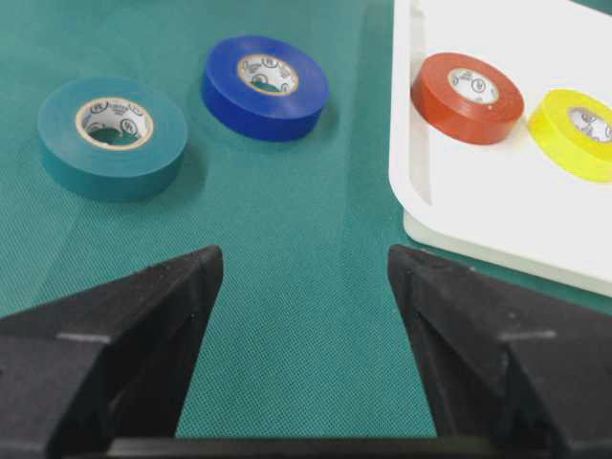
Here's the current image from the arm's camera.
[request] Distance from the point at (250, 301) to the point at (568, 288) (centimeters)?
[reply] Measured point to point, the point at (568, 288) and the point at (250, 301) are 17.8 centimeters apart.
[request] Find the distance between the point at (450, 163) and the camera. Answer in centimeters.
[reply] The camera sees the point at (450, 163) at a depth of 39.2 centimeters.
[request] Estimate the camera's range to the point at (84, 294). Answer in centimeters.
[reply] The distance from the camera to the point at (84, 294) is 11.3 centimeters.
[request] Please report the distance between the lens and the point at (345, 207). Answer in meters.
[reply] The point at (345, 207) sits 0.345 meters from the camera.
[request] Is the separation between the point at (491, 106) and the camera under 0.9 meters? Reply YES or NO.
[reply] YES.
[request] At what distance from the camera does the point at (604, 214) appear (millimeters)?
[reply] The estimated depth of the point at (604, 214) from the camera is 404 millimeters.
